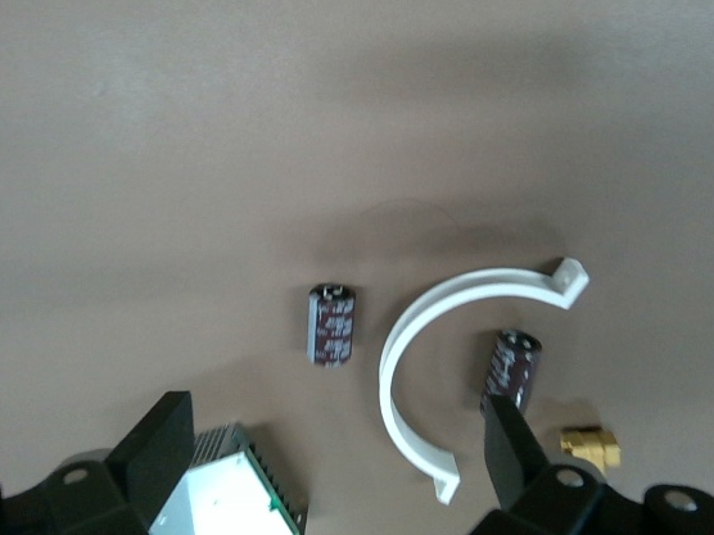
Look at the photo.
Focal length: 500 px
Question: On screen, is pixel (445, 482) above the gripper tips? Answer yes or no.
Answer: no

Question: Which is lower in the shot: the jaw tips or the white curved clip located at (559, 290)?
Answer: the jaw tips

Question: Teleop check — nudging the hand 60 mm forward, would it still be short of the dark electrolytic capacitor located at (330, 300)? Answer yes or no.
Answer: yes

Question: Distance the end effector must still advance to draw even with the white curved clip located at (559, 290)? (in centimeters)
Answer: 15.5 cm

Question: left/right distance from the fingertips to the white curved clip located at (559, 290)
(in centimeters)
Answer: 13.1 cm right

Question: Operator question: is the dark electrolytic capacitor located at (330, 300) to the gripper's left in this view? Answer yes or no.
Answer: yes

